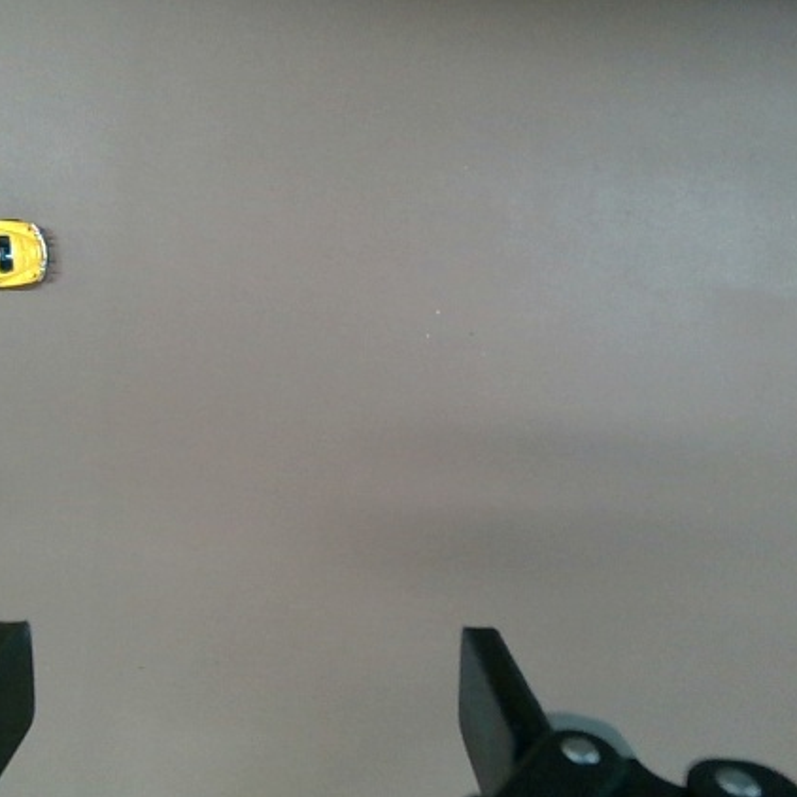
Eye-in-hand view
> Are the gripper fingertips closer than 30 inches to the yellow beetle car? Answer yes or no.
yes
